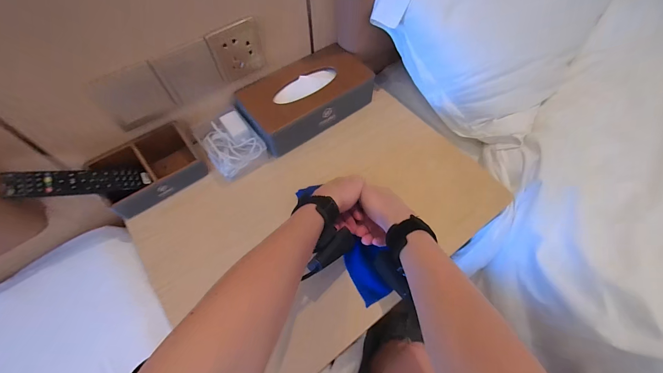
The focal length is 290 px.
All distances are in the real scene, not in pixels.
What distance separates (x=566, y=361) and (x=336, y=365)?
1.417ft

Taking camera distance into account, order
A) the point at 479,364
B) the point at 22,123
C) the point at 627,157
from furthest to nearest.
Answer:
the point at 627,157, the point at 22,123, the point at 479,364

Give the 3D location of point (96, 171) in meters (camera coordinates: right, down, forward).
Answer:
(-0.361, -0.024, 0.450)

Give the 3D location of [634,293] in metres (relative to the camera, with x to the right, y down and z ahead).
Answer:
(0.468, 0.165, 0.451)

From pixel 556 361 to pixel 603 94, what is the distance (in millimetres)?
555

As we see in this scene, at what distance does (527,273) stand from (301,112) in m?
0.503

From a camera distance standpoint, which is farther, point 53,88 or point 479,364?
point 53,88

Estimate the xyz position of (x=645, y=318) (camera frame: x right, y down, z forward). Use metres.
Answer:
(0.467, 0.196, 0.434)

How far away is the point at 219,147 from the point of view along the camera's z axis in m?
0.534

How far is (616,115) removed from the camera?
0.599 metres

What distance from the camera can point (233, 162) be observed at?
512 millimetres

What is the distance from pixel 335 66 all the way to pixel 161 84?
30.7cm

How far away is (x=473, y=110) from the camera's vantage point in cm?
58.7

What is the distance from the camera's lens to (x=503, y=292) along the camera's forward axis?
56.5 cm

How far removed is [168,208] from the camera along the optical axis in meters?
0.493

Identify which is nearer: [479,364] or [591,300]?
[479,364]

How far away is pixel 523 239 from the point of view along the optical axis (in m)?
0.523

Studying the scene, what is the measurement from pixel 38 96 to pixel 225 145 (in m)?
0.244

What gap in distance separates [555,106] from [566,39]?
0.496 ft

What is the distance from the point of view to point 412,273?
0.319 m

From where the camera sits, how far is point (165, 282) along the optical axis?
46.0 centimetres

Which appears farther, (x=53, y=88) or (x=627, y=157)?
(x=627, y=157)

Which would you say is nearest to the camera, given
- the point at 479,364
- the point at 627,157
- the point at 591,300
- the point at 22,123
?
the point at 479,364
